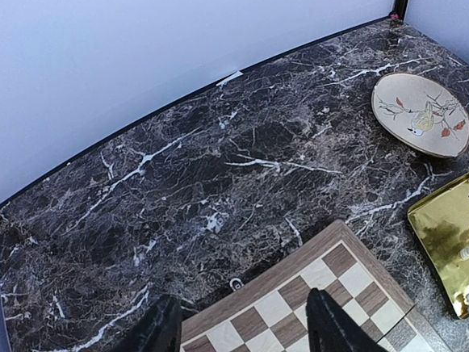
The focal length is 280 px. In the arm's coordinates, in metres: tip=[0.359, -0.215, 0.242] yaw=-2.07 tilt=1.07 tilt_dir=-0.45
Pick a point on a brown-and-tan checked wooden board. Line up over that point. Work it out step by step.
Brown-and-tan checked wooden board: pixel (261, 317)
Spot straight below the gripper: (261, 327)
Offset right in the image ≈ 0.000 m
Offset up in the image ≈ 0.010 m
Image right, in the arm's axes = (cos(yaw), sin(yaw)) = (cos(-2.07), sin(-2.07)) = (-0.479, -0.878)
Image up, in the arm's axes = (-sin(yaw), cos(yaw)) = (0.878, -0.479)
Move = offset right · image right + offset up · image up = 0.000 · (-0.479, -0.878) + 0.010 · (0.878, -0.479) = (0.009, -0.005) m
Target = tip + move = (0.359, -0.215) + (0.009, -0.005) = (0.368, -0.220) m
Length of the move = √(0.009² + (-0.005)²) = 0.010 m
Lined up already (within 0.02 m)? 0.010 < 0.02, so yes
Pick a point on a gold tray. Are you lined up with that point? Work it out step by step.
Gold tray: pixel (442, 218)
Spot straight below the gripper: (261, 327)
Offset right in the image ≈ 0.262 m
Offset up in the image ≈ 0.106 m
Image right, in the arm's axes = (cos(yaw), sin(yaw)) = (cos(-2.07), sin(-2.07)) = (-0.479, -0.878)
Image up, in the arm's axes = (-sin(yaw), cos(yaw)) = (0.878, -0.479)
Move = offset right · image right + offset up · image up = 0.262 · (-0.479, -0.878) + 0.106 · (0.878, -0.479) = (-0.032, -0.281) m
Target = tip + move = (0.359, -0.215) + (-0.032, -0.281) = (0.327, -0.496) m
Length of the move = √((-0.032)² + (-0.281)²) = 0.283 m
Lined up (within 0.02 m)? 0.283 ≥ 0.02, so no
